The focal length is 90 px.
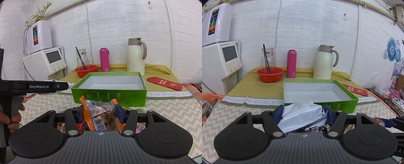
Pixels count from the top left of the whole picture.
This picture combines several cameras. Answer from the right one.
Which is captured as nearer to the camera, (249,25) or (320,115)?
(320,115)

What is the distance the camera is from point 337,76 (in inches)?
29.36

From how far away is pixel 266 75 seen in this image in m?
0.487

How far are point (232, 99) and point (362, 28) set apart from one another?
41.78 inches

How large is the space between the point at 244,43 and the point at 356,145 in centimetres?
78.1

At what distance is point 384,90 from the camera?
2.373 feet

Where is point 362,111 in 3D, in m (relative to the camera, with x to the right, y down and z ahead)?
(0.254, 0.124, 0.355)

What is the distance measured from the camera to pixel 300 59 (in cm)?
67.7

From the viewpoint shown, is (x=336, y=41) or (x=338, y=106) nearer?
(x=338, y=106)

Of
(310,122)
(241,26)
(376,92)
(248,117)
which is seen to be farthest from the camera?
(376,92)

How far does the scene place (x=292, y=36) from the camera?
1.976 feet

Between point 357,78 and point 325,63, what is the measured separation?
44.5cm

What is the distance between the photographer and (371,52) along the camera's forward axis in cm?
74.1

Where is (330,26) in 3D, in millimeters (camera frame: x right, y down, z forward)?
(189, -441, 606)

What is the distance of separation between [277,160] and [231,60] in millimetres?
658

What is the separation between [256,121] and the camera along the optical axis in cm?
8.4

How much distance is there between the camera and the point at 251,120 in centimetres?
7.1

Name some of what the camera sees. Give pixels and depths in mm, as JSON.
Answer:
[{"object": "crinkly white snack pouch", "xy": [301, 117], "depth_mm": 117}]
